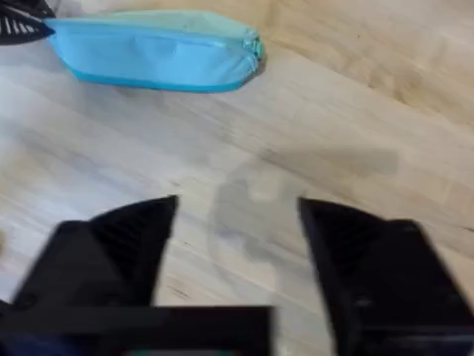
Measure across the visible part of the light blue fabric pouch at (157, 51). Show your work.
Physical span ≈ 22.5 cm
Edge pixels: (56, 51), (263, 51)
Apparent span = 263 - 56 = 207 px
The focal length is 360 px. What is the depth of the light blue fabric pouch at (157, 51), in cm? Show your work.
Depth = focal length · physical span / apparent span = 360 · 22.5 / 207 = 39.1 cm
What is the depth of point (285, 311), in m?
0.458
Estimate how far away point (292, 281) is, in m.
0.456
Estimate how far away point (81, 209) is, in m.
0.466
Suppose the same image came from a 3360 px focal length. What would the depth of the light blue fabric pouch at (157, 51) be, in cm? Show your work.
Depth = focal length · physical span / apparent span = 3360 · 22.5 / 207 = 365.2 cm
